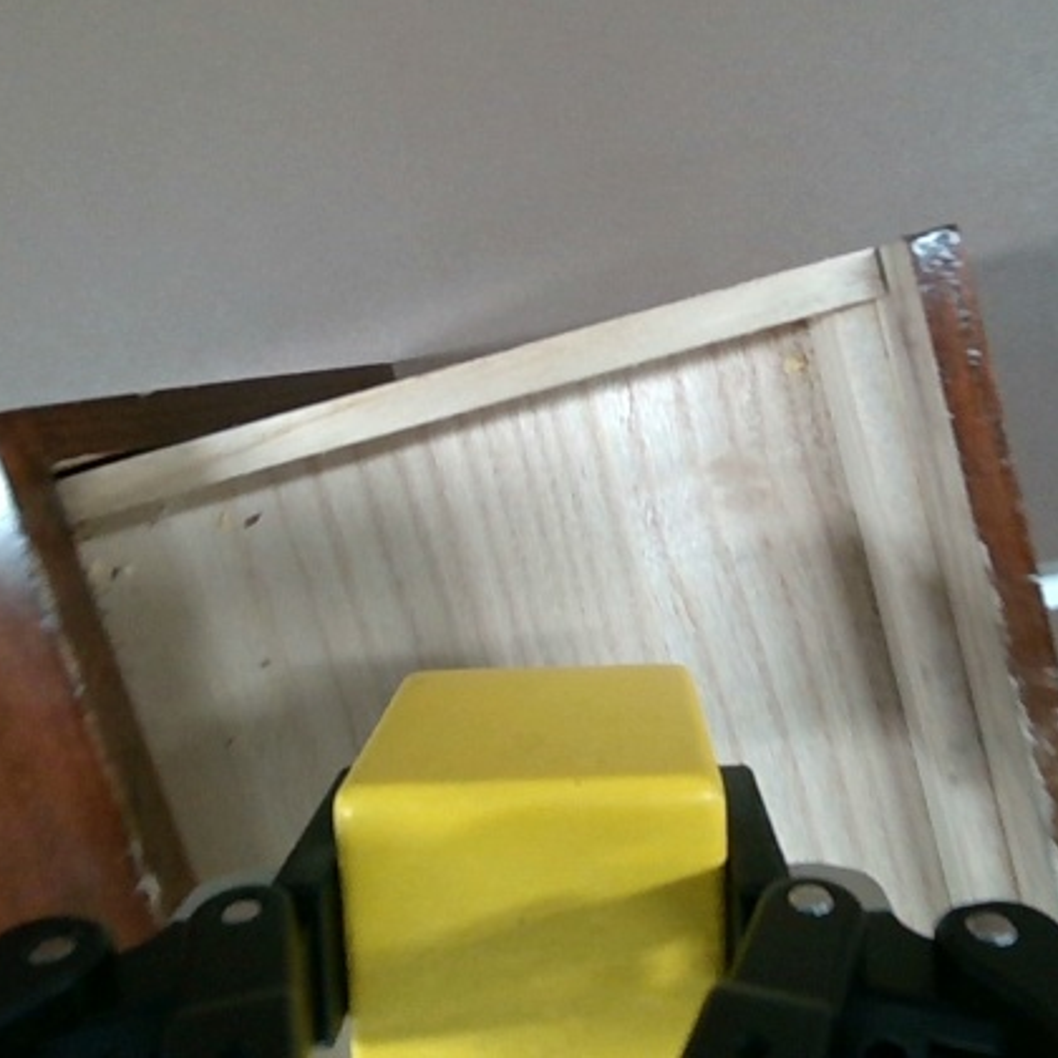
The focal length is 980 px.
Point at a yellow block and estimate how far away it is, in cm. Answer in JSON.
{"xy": [535, 817], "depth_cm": 12.3}
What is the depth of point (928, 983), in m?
0.11
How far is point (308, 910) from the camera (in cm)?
12.2
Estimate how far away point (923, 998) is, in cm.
10.4
